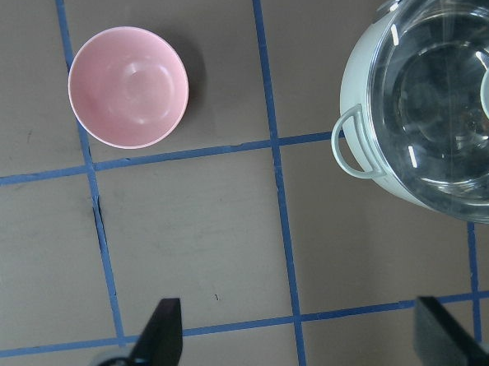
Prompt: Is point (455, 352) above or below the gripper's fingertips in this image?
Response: Below.

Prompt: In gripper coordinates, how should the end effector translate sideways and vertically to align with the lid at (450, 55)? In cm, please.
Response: 19.7 centimetres to the right, 15.8 centimetres up.

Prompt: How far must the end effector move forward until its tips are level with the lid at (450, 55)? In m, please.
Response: Around 0.287 metres.

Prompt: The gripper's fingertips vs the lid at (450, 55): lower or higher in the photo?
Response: Lower.

